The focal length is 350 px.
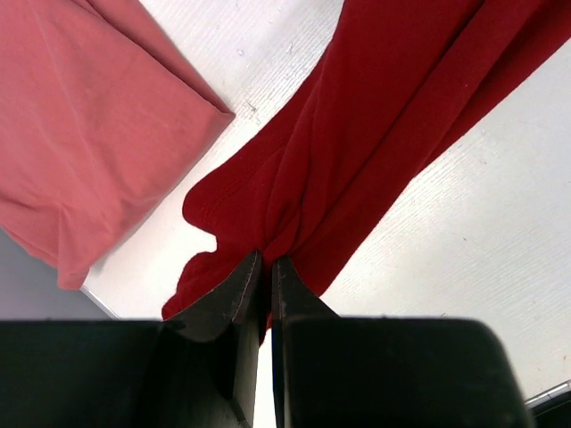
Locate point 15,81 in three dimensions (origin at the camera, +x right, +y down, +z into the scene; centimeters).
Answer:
(-22.7, -11.7, 29.3)

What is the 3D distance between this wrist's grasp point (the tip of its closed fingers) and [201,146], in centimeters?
19.1

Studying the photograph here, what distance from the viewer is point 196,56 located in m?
0.303

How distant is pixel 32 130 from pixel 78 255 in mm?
122

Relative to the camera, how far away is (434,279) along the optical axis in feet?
1.113

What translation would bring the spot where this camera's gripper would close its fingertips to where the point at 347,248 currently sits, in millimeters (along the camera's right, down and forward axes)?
(34, -4, 2)

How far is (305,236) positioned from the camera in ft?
0.466

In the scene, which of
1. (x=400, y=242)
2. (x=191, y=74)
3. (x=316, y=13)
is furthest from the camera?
(x=400, y=242)

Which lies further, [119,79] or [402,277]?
[402,277]

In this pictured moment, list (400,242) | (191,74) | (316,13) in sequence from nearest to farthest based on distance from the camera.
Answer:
(316,13) < (191,74) < (400,242)

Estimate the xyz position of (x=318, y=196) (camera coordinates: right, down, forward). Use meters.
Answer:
(0.015, -0.009, 0.142)

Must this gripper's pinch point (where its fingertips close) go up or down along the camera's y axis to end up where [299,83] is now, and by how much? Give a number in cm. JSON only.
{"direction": "up", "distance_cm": 13.3}

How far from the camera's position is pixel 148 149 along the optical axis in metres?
0.301

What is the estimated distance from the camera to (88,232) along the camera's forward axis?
0.334 metres

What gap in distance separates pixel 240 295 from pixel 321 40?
10.01 inches

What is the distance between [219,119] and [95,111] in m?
0.103

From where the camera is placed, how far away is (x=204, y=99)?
0.290 meters

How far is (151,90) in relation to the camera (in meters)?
0.288

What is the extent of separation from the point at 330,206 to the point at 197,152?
199mm

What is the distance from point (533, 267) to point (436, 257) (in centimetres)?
8.8

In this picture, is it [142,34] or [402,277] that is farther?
[402,277]

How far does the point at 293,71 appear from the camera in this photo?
0.296 m

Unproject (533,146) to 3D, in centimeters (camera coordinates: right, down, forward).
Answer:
(21.0, -6.1, 28.7)

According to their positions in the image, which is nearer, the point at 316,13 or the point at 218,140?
the point at 316,13

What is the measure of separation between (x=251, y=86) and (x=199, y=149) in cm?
7.1

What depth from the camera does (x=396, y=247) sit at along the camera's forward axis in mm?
334

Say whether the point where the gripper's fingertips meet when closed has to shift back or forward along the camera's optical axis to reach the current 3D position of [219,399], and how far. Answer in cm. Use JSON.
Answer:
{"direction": "back", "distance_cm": 7.9}
